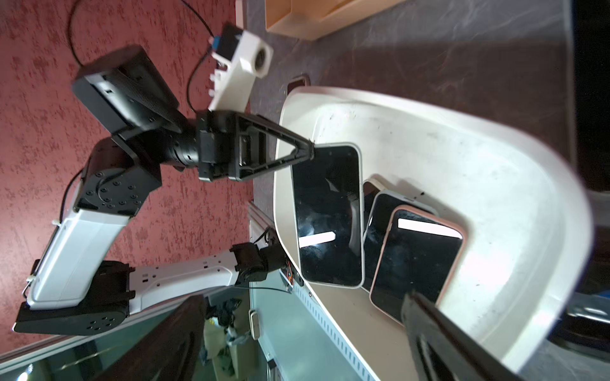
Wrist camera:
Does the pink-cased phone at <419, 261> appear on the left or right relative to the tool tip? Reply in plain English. That's right.
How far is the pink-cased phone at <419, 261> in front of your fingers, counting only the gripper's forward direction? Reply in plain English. Approx. 124 mm.
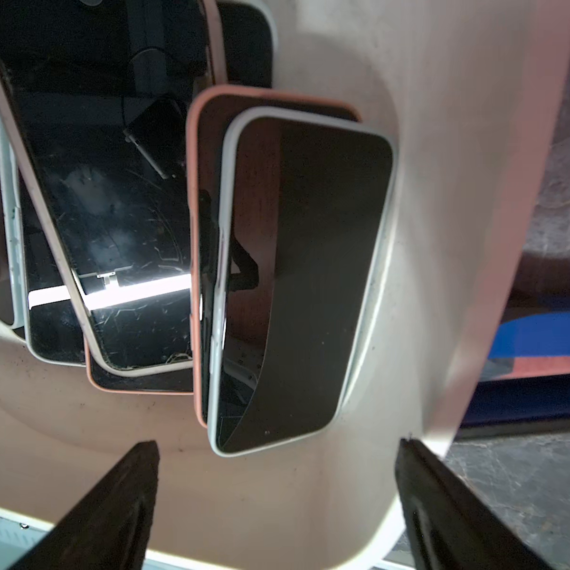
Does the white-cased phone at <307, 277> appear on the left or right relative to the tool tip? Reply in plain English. That's right.
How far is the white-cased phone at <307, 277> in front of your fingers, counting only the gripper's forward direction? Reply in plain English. Approx. 72 mm.
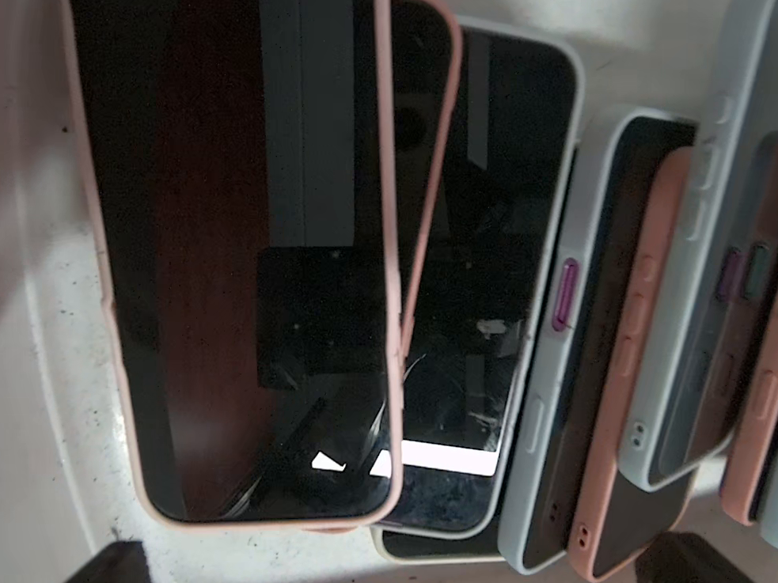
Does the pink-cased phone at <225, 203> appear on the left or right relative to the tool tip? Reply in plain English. That's left.
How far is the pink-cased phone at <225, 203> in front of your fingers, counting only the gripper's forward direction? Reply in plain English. Approx. 60 mm.
